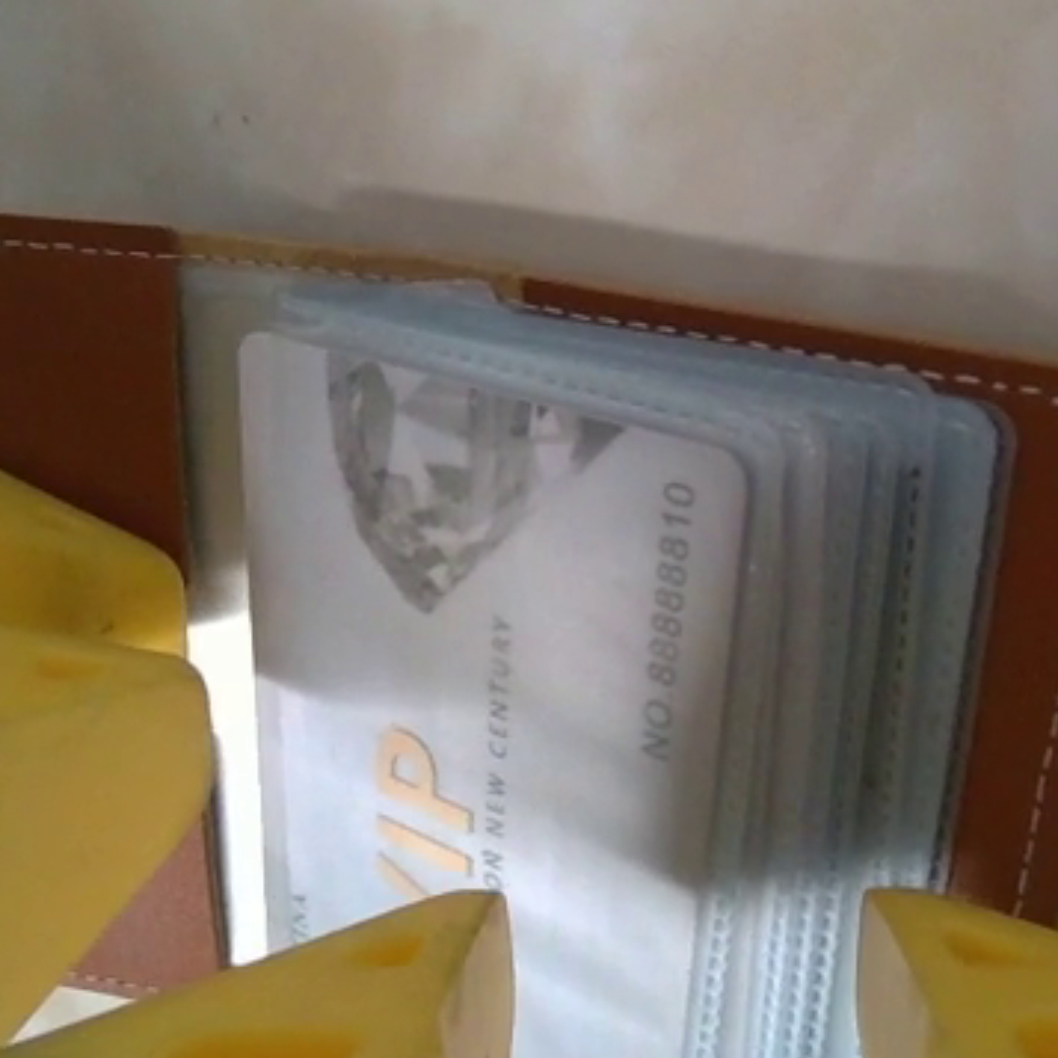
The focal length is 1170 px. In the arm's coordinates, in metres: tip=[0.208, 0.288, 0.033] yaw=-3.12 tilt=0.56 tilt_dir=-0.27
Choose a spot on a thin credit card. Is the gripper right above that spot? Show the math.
Thin credit card: at (496, 573)
Spot straight below the gripper: (734, 891)
Offset right in the picture ≈ -0.023 m
Offset up in the picture ≈ 0.026 m
Picture right, in the arm's axes = (cos(yaw), sin(yaw)) = (cos(-3.12), sin(-3.12)) = (-1.000, -0.022)
Picture up, in the arm's axes = (-sin(yaw), cos(yaw)) = (0.022, -1.000)
Move = offset right * picture right + offset up * picture up = -0.023 * (-1.000, -0.022) + 0.026 * (0.022, -1.000) = (0.024, -0.025) m
Goal = tip + move = (0.208, 0.288) + (0.024, -0.025) = (0.232, 0.263) m
Distance to move = sqrt(0.024^2 + (-0.025)^2) = 0.035 m
Lined up (within 0.02 m)? 0.035 >= 0.02, so no
